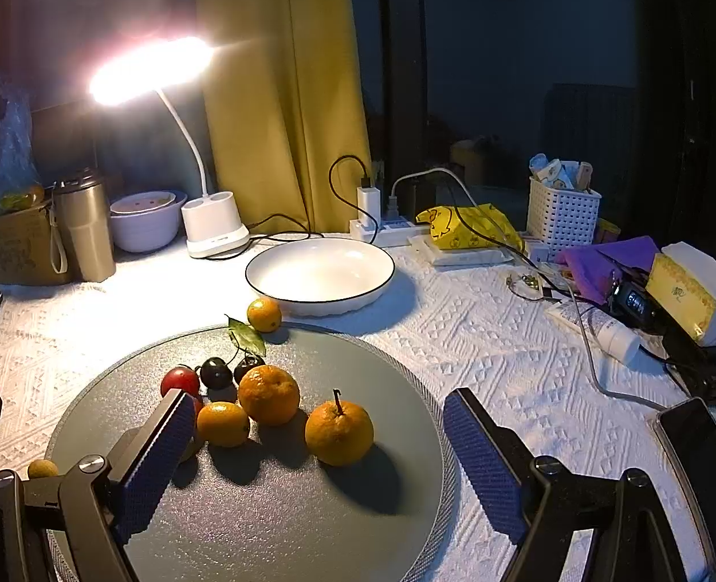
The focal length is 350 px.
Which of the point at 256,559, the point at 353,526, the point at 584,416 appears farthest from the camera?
the point at 584,416

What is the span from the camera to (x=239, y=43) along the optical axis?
1.311 ft

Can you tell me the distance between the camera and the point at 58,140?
16.70 inches

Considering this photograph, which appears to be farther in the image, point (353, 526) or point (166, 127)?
point (166, 127)

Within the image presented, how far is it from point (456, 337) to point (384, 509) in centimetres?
19.7

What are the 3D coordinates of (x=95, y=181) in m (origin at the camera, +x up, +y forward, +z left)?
(0.153, 0.368, 0.353)

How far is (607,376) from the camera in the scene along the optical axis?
27.4 cm

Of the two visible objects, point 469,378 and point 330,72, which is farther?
point 330,72

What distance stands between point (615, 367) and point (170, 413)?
37.4cm

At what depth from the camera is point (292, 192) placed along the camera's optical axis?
566mm

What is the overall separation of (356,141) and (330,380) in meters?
0.374

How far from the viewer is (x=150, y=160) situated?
1.798 feet

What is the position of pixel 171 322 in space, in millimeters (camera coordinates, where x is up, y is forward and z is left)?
(-35, 353, 206)

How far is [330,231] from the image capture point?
60.6cm

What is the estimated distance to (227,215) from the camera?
1.772ft

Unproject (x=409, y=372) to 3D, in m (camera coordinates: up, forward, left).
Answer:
(-0.068, 0.293, -0.045)

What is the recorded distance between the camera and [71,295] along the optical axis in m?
0.388

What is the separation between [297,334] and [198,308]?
0.134m

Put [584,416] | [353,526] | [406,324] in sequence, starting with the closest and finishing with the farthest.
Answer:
[353,526] → [584,416] → [406,324]

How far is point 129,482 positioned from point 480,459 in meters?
0.089

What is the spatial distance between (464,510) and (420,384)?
11.6 cm

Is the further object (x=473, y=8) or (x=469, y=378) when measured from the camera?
(x=473, y=8)

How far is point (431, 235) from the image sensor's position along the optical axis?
52.1 cm
